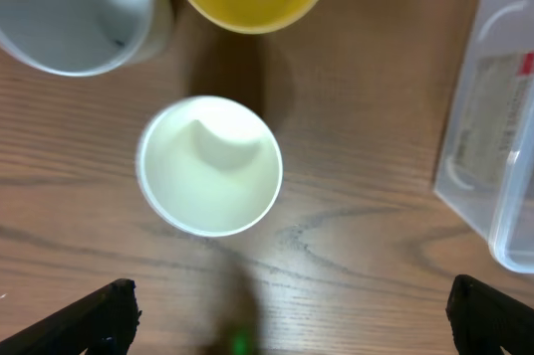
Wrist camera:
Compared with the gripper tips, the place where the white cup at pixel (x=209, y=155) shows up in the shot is higher.
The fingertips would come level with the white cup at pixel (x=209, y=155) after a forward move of 0.17 m.
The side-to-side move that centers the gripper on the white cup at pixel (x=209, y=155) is 0.06 m left.
